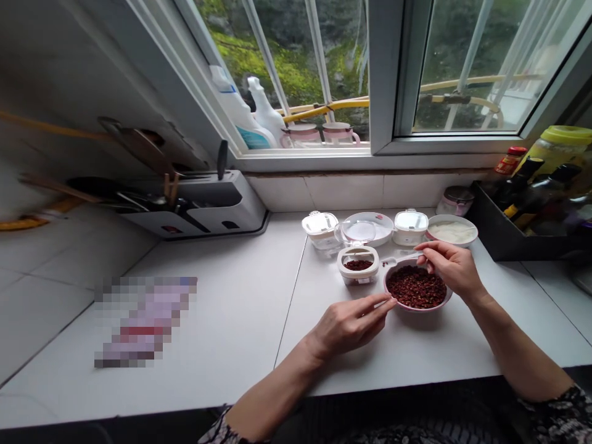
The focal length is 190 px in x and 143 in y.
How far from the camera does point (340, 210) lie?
1.940 feet

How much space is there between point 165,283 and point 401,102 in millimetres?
651

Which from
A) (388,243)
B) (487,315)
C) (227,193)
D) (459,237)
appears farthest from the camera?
(227,193)

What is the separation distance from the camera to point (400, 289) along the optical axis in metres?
0.313

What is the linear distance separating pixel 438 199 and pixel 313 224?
0.381 m

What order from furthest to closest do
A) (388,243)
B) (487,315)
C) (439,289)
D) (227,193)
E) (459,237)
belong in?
(227,193), (388,243), (459,237), (439,289), (487,315)

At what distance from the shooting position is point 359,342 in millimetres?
250

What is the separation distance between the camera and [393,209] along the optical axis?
21.35 inches

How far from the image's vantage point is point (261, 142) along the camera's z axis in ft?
1.905

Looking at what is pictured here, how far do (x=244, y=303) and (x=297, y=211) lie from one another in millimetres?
327

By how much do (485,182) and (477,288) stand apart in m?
0.378

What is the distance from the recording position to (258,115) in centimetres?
58.8

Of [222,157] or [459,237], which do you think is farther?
[222,157]

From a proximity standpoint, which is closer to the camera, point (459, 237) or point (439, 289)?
point (439, 289)

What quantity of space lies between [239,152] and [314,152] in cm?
17.2

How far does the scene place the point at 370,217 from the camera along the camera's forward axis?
465mm

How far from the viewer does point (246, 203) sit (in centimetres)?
52.1

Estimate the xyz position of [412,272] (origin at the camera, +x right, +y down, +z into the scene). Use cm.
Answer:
(21.7, 13.5, 33.1)

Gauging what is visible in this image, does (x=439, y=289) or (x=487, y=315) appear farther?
(x=439, y=289)

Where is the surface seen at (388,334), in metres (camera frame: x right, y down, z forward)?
(0.143, 0.249, 0.288)

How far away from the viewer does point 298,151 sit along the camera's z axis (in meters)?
0.534

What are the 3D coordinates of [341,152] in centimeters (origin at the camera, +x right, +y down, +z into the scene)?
(10.8, -23.4, 48.6)

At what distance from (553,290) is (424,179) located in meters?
0.453
